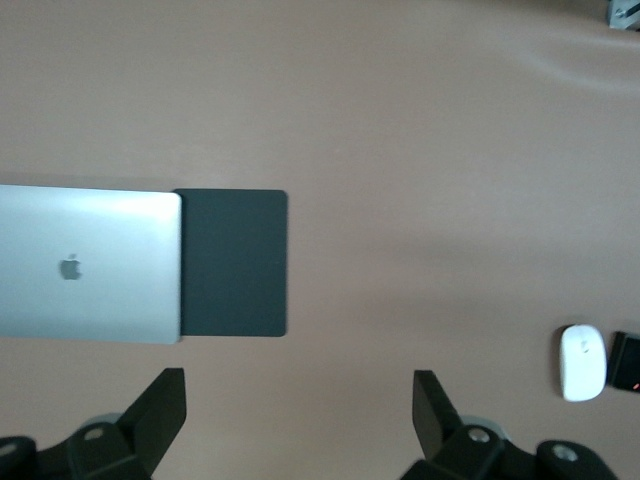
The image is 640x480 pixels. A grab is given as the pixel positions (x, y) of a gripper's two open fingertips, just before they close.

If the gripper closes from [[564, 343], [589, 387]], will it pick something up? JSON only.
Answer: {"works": false, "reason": "too_narrow"}

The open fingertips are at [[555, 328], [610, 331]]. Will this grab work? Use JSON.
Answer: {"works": false, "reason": "off_balance"}

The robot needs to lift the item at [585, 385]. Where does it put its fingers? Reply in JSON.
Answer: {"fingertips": [[547, 383], [606, 371]]}

